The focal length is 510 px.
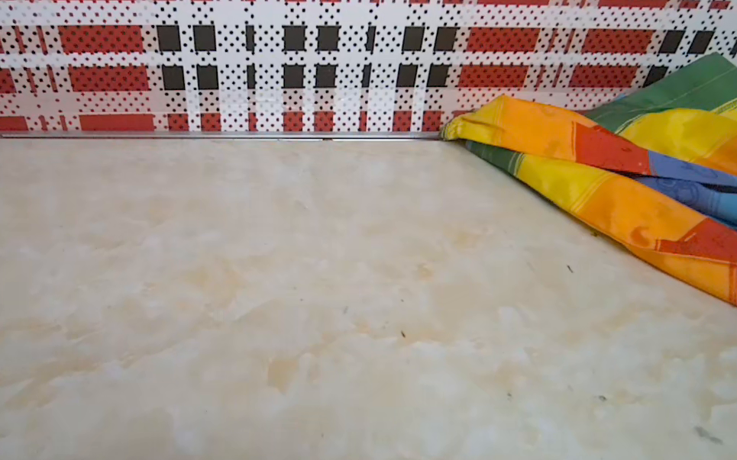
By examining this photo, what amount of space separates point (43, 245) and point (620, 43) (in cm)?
52.9

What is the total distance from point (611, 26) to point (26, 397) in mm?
544

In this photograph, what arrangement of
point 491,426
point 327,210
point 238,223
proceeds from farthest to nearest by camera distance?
point 327,210 → point 238,223 → point 491,426

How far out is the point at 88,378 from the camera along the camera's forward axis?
0.240 meters

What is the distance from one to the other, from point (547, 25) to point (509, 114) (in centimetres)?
11.9

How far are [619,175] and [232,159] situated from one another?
302mm

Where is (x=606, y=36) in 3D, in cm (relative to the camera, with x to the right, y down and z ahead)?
(22.1, -17.2, 51.9)

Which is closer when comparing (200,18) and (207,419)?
(207,419)

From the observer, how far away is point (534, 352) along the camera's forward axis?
29.1 cm

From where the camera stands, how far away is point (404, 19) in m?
0.470

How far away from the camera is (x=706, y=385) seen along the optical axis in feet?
0.950

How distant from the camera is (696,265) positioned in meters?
0.347

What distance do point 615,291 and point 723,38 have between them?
1.148ft

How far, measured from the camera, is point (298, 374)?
259 millimetres

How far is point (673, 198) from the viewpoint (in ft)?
1.300

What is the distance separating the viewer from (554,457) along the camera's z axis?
24.4 centimetres

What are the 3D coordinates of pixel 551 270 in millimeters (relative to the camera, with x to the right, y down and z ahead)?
(114, 24, 347)

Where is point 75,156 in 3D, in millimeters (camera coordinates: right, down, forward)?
(-239, -56, 390)

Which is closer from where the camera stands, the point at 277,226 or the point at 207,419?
the point at 207,419

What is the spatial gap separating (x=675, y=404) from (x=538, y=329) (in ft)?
0.229

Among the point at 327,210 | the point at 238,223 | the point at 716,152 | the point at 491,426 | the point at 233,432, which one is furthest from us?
the point at 716,152

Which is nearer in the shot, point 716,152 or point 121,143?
point 121,143

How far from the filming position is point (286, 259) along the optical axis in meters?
0.326
